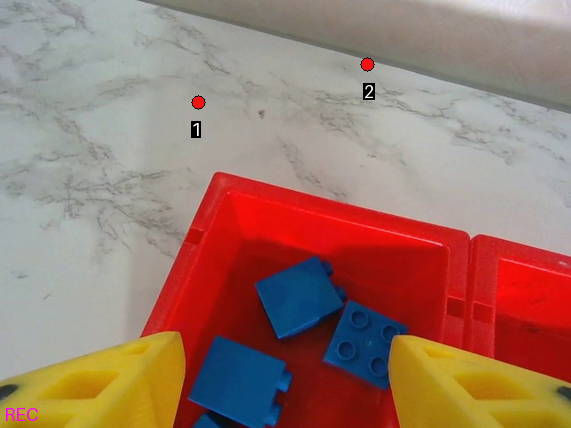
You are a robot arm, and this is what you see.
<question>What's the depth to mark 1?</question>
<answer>Approx. 294 mm</answer>
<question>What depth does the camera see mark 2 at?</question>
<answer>Approx. 307 mm</answer>
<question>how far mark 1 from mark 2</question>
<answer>Approx. 150 mm</answer>
